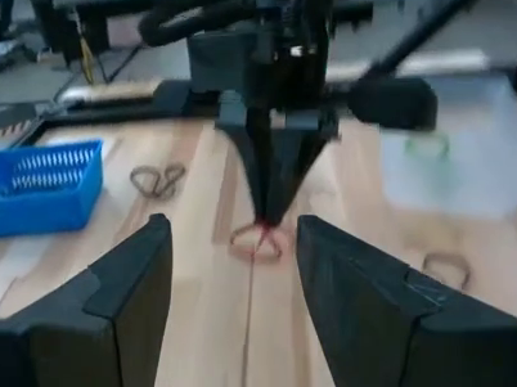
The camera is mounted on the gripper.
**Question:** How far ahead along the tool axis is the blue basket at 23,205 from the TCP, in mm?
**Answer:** 290 millimeters

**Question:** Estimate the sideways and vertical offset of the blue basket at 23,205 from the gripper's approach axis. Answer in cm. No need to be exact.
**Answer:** left by 19 centimeters, down by 14 centimeters

